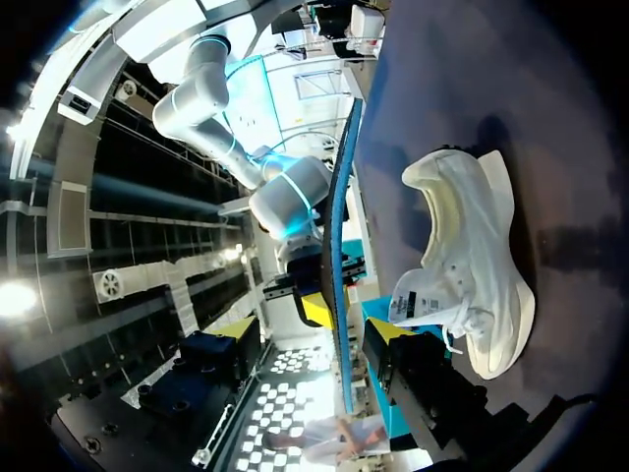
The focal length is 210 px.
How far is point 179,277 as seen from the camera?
4577 millimetres

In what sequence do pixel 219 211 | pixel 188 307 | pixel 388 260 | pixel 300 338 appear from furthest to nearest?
pixel 300 338, pixel 219 211, pixel 188 307, pixel 388 260

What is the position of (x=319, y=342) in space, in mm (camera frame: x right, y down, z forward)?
(244, 3745, 7005)

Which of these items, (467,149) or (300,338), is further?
(300,338)

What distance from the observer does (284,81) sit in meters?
2.54

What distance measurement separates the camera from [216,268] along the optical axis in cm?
626.1

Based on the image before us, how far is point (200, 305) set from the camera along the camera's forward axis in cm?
531.0

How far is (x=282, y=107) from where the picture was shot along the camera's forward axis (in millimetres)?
2933

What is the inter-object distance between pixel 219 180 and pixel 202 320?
186.07 inches

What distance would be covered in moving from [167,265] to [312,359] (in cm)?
575.2

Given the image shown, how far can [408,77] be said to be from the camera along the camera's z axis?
272 millimetres

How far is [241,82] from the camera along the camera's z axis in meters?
1.41

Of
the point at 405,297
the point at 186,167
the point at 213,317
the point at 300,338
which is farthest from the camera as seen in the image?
the point at 300,338

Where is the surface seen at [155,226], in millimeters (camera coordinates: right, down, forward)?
(-3848, -344, 4015)

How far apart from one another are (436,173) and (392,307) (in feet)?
0.47

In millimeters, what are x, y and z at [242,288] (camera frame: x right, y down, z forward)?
(-2662, 1796, 7351)

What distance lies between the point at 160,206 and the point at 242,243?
3.59 m

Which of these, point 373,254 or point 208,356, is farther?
point 373,254

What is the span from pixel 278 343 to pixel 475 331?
8.16 meters

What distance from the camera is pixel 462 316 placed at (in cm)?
15.7

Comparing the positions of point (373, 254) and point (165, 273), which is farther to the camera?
point (165, 273)

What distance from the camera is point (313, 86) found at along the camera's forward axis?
267.0 cm

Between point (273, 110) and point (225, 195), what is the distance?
6098 millimetres
